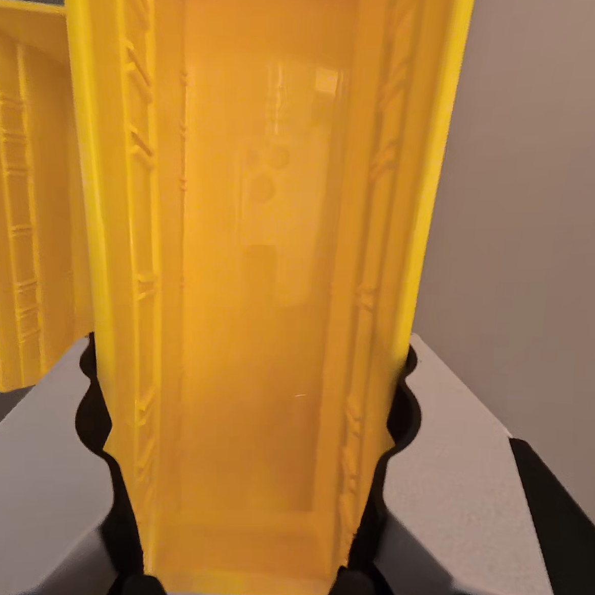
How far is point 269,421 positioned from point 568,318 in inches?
12.32

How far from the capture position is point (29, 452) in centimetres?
7.3

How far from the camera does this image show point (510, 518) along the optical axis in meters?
0.07

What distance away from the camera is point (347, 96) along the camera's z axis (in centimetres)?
20.1

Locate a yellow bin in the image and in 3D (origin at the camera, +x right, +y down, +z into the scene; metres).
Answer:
(257, 216), at (-0.021, -0.037, 0.204)

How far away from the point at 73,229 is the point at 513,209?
39.6 centimetres

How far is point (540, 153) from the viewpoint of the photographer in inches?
14.45

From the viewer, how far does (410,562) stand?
2.47 inches

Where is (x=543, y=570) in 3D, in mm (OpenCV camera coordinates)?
(37, 42, 61)

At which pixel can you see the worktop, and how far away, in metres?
(584,189), 0.371 metres

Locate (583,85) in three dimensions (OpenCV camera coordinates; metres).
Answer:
(0.205, -0.149, 0.356)

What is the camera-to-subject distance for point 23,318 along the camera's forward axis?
1.114 ft

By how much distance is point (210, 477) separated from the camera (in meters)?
0.21

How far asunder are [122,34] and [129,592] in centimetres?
14.6

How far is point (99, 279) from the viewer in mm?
116
